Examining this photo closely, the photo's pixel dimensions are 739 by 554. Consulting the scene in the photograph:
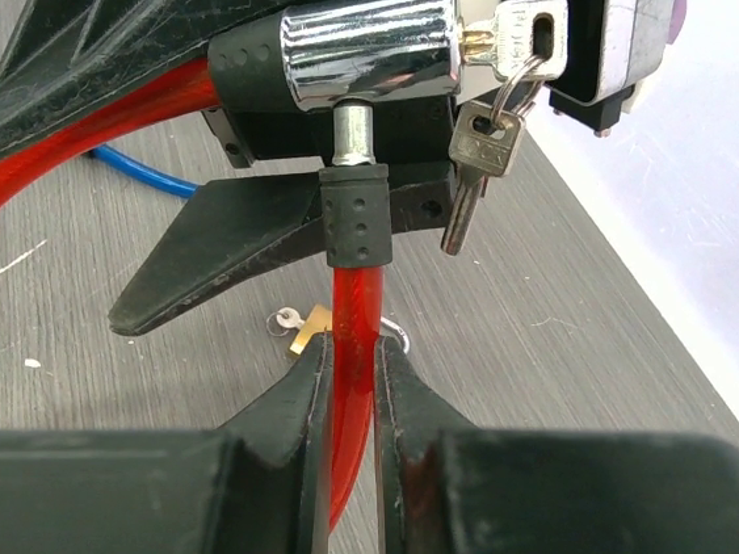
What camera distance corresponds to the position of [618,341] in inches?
20.16

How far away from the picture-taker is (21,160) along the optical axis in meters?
0.137

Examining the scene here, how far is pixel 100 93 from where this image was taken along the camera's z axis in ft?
0.389

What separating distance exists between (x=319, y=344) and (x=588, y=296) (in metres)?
0.473

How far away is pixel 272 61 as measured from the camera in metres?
0.115

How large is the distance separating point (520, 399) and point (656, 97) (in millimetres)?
388

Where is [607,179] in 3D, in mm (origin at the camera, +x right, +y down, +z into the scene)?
(291, -120, 633)

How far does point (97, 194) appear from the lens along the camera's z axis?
0.398m

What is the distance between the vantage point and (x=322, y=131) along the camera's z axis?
7.00 inches

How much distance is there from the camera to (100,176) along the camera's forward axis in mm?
409

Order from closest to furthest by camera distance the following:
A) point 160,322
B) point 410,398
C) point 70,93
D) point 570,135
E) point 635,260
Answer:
point 410,398
point 70,93
point 160,322
point 635,260
point 570,135

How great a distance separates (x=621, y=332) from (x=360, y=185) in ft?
1.578

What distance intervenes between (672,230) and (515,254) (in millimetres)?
190

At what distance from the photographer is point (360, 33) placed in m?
0.111

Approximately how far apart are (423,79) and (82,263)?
32.7 cm

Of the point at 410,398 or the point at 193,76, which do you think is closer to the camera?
the point at 410,398

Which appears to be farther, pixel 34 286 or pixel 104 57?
pixel 34 286

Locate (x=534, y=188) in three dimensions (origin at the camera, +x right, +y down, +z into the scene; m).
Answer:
(0.200, -0.107, 0.627)

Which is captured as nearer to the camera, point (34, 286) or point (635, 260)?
point (34, 286)

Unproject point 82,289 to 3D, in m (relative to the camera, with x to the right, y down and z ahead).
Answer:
(-0.197, 0.008, 0.348)

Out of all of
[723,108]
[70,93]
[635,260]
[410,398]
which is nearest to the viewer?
[410,398]

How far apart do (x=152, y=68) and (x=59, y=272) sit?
284 millimetres

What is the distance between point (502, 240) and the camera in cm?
54.4
